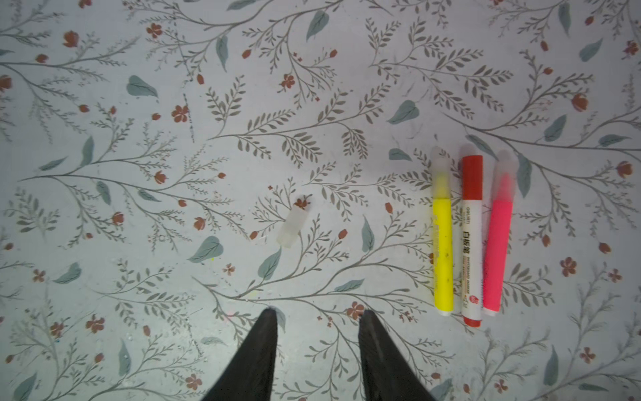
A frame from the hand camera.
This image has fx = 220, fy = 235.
**Question:** Robot self-check: advance 170 millimeters in gripper direction; still short of the pink pen at (504, 185)?
**Answer:** no

**Question:** Robot self-check: advance 230 millimeters in gripper direction; still short of the pale translucent stubby cap at (439, 170)?
**Answer:** no

**Question:** Which way should I jog the tool to line it up with the pale translucent stubby cap at (439, 170), left or right? Use a full sentence.
**Answer:** In this image, the pale translucent stubby cap at (439, 170) sits on the gripper's right.

**Question:** What's the vertical misalignment between the gripper heading and the pink pen at (504, 185), seen in the wrist cam? Roughly is fine. Use a full sentence.
**Answer:** In gripper coordinates, the vertical delta from the gripper's pointing axis to the pink pen at (504, 185) is 2 millimeters up.

